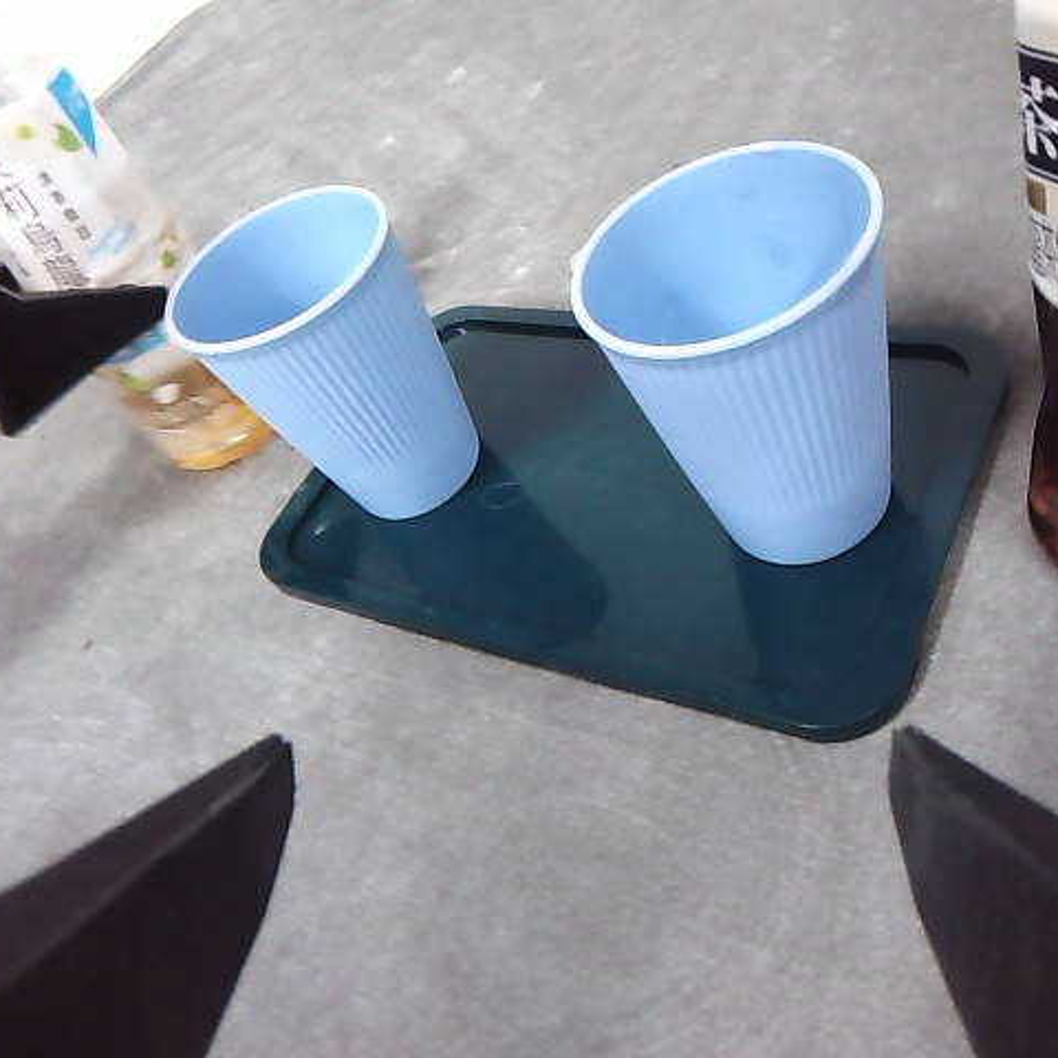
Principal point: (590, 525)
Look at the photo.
[request] What is the camera-relative position of the blue cup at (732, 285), in cm, with the axes x right, y down, z forward?
[reply] (4.5, -7.6, 31.4)
